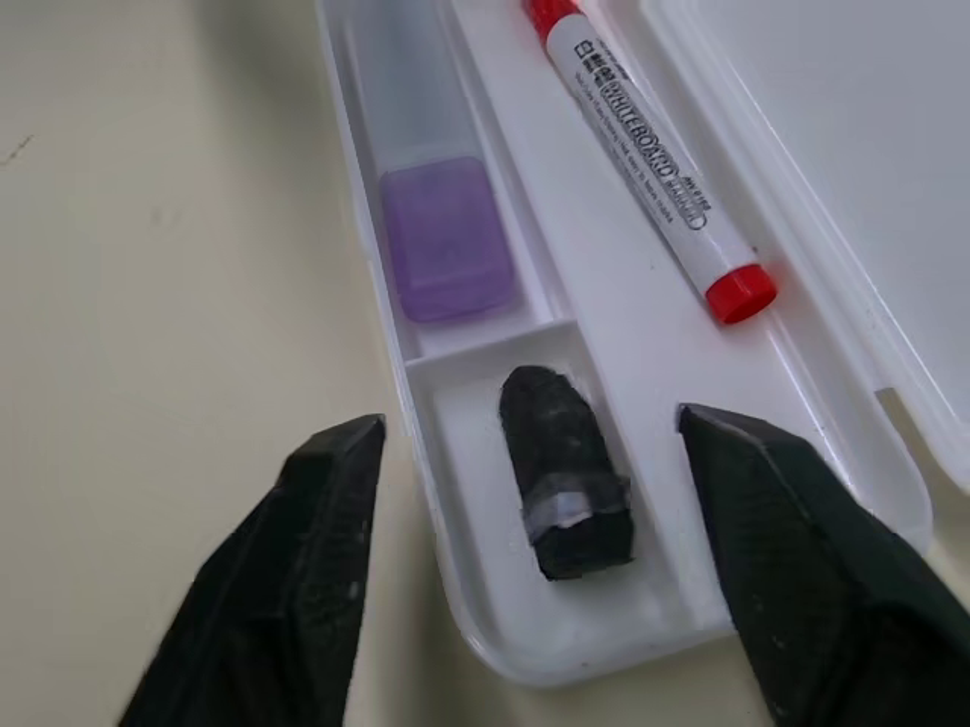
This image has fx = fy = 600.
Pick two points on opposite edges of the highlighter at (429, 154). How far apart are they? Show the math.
Real size ≈ 2.7 cm
Edges: (376, 167), (478, 143)
Apparent size = sqrt((478 - 376)^2 + (167 - 143)^2) = 105 px
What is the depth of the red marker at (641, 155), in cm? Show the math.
Real size ≈ 1.5 cm
Edges: (619, 171), (672, 136)
Apparent size = sqrt((672 - 619)^2 + (171 - 136)^2) = 64 px
Depth = focal length * real size / apparent size = 600 * 1.5 / 64 = 14.1 cm
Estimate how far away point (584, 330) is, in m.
0.14
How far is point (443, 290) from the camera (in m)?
0.13
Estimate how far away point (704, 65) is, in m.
0.15
